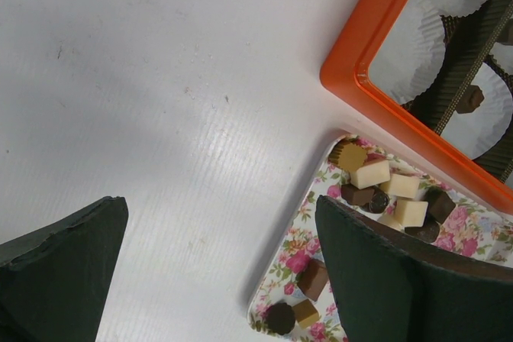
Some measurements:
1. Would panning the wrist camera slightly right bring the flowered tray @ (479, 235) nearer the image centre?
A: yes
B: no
A
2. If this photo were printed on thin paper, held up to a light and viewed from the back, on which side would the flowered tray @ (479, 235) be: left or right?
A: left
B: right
A
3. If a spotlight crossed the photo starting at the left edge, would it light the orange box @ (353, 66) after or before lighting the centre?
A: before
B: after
B
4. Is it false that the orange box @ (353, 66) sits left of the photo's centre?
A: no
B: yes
B
